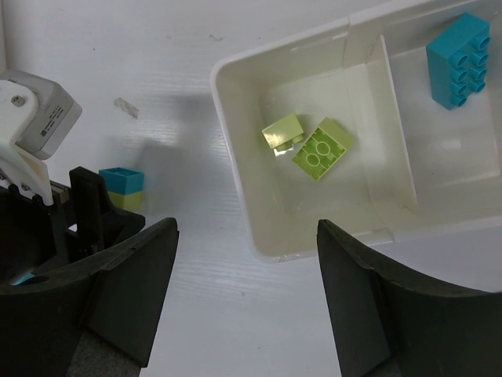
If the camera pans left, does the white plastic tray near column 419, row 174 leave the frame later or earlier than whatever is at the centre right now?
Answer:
Earlier.
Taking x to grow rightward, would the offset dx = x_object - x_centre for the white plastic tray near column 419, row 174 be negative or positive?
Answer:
Positive.
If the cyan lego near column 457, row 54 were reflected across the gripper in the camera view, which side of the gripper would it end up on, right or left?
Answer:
Left.
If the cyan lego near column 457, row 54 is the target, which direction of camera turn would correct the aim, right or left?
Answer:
Right.
